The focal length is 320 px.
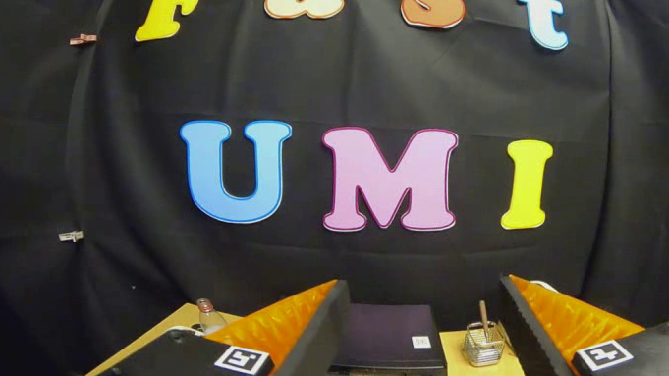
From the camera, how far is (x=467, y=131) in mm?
841

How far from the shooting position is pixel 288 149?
34.33 inches

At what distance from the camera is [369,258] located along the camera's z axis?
34.34 inches

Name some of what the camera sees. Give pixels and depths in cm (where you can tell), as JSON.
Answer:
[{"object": "dark toaster oven", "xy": [386, 366], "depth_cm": 43.1}, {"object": "wire basket", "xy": [484, 347]}, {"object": "glass bottle", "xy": [207, 314]}]

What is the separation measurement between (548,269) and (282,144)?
93.0cm

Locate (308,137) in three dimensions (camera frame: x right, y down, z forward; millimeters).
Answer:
(-72, -152, 868)

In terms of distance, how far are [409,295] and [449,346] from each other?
0.218 m

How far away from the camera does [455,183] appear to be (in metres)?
0.847

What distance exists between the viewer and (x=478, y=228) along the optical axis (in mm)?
848

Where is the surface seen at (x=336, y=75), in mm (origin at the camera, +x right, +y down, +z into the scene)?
(-7, -359, 858)

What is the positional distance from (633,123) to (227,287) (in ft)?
4.998

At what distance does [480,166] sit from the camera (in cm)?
84.1

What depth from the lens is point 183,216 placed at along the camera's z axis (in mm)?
906

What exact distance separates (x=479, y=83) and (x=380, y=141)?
369 millimetres

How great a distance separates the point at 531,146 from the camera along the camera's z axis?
0.824m
